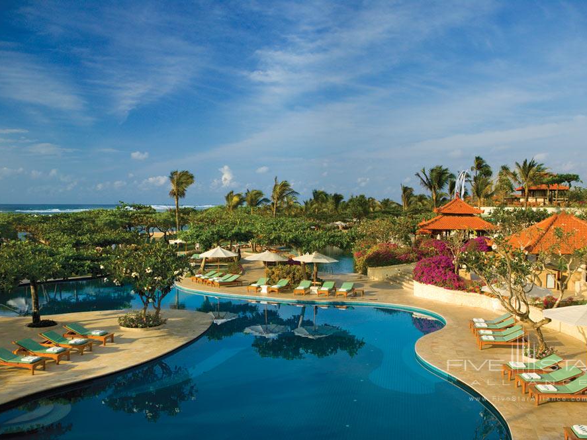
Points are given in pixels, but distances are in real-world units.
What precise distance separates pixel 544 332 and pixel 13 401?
52.2ft

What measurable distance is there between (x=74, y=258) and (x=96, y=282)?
14.0 ft

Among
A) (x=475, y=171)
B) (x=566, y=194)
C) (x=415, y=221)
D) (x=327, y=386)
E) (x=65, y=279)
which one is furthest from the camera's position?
(x=475, y=171)

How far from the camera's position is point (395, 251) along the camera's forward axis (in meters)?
26.9

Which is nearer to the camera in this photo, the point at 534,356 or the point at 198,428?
the point at 198,428

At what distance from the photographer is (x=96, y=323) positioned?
647 inches

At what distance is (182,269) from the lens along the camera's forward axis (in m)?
15.9

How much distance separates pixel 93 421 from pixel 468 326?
12414 mm

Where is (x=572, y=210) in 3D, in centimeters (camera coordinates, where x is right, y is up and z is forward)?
(2155, 71, 3328)

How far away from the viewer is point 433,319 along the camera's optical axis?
700 inches

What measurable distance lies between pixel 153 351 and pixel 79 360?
2.05 metres

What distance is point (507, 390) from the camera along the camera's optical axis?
10.3 m

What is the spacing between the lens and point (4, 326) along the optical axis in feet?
51.9

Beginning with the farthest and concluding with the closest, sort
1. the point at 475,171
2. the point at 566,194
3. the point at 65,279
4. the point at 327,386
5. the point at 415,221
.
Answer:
the point at 475,171
the point at 566,194
the point at 415,221
the point at 65,279
the point at 327,386

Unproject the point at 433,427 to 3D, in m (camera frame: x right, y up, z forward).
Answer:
(3.04, -4.49, 9.37)

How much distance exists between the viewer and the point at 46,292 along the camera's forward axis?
2345 cm

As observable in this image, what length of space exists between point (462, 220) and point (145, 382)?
79.3ft

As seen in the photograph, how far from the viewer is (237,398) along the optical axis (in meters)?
10.8

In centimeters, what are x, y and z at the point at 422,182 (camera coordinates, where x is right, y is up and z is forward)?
(1319, 385, 4419)

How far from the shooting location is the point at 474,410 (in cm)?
999

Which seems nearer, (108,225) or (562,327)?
(562,327)

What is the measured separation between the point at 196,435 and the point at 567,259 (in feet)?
60.4

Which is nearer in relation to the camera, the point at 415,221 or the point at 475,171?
the point at 415,221
